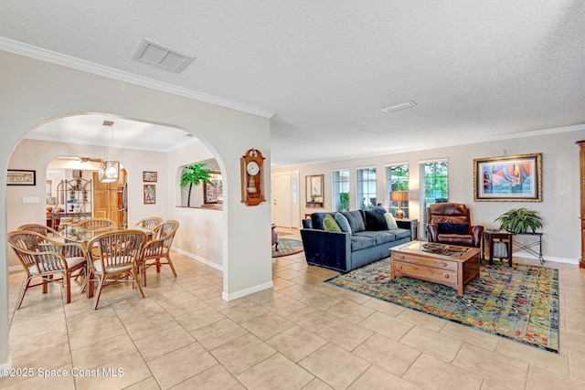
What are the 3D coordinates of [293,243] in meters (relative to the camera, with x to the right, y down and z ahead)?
(0.04, 1.25, 7.00)

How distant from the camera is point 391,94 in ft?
10.4

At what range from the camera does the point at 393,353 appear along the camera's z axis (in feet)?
7.11

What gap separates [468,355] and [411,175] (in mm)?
5308

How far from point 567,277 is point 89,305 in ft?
21.2

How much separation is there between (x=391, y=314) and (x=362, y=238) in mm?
1934

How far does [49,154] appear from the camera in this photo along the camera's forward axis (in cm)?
511

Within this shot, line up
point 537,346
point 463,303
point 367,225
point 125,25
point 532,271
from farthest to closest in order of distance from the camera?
point 367,225 → point 532,271 → point 463,303 → point 537,346 → point 125,25

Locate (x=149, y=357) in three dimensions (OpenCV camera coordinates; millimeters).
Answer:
(-1141, 1298, 2164)

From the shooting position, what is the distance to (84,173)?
29.8 feet

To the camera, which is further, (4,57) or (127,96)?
(127,96)

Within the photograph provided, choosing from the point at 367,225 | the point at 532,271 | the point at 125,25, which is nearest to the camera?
the point at 125,25

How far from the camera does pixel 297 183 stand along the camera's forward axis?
9.84 meters

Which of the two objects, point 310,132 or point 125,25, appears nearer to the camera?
point 125,25

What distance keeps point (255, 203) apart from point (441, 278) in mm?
2577

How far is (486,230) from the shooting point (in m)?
5.20

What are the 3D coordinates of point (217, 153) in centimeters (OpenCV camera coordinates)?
(-91, -50, 327)

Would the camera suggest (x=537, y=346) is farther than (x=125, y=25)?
Yes

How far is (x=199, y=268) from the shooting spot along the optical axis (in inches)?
186

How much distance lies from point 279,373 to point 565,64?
3.57 meters

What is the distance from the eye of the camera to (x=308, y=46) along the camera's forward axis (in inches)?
82.9

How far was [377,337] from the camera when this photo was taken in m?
2.41

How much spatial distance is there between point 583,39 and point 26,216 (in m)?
7.77
